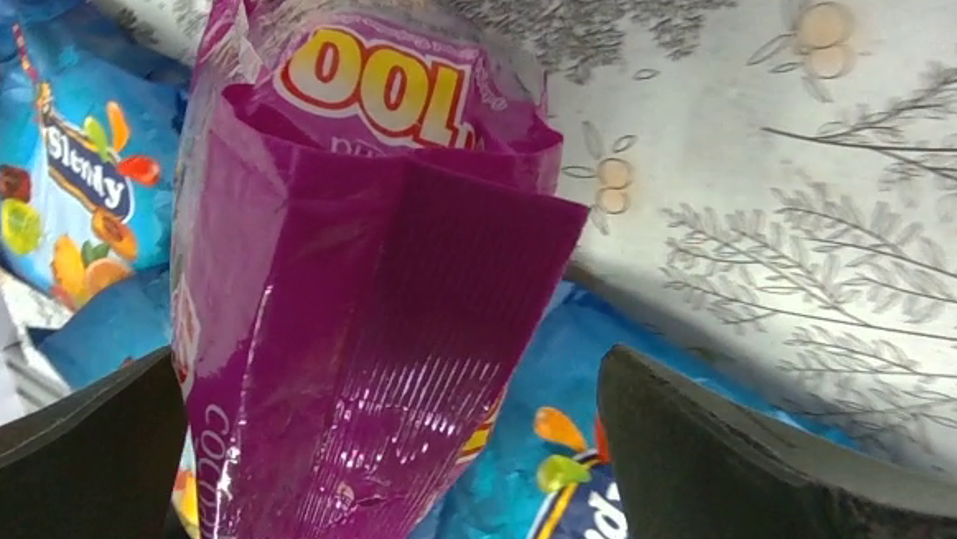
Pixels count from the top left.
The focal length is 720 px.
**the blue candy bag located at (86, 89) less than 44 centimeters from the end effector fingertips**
Yes

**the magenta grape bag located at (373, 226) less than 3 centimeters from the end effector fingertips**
No

